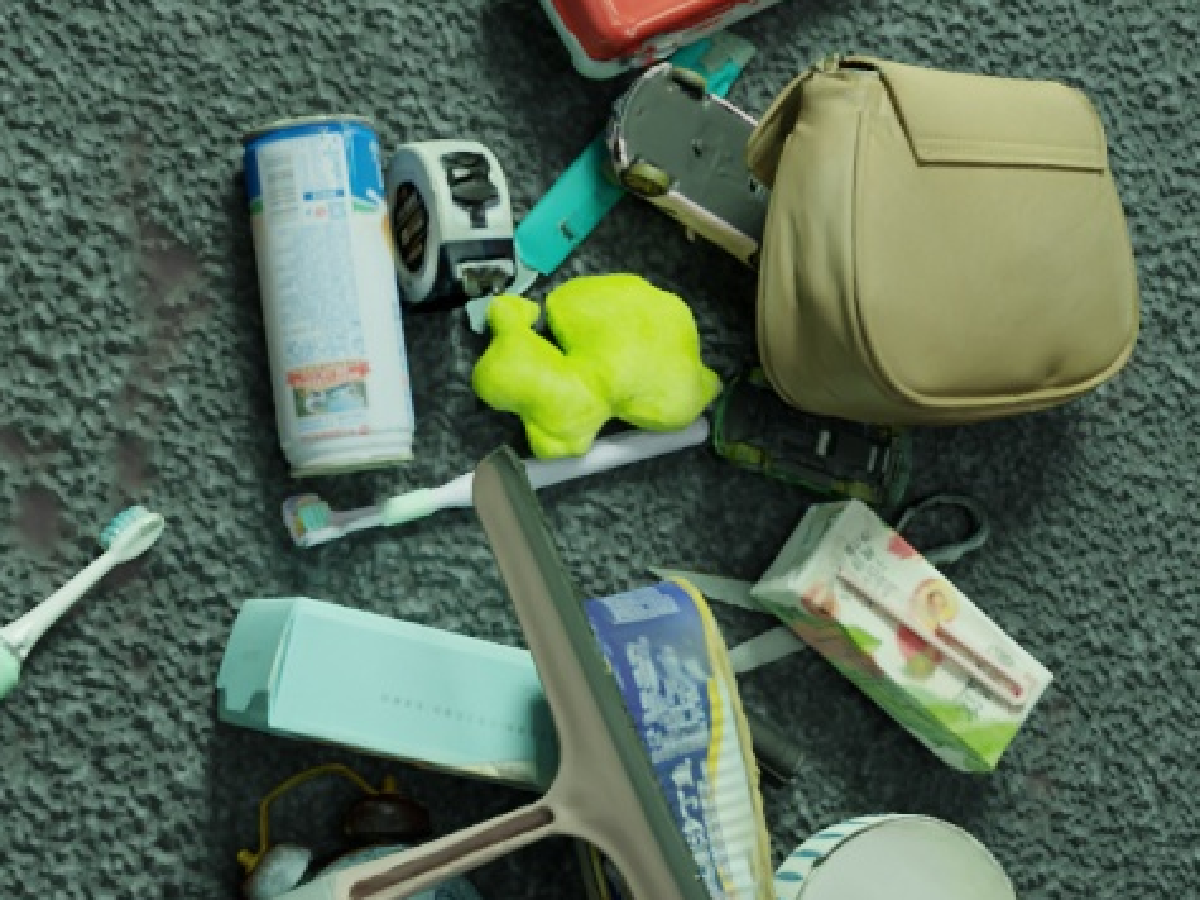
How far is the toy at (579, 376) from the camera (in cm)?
94.9
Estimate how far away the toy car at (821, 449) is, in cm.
98.4
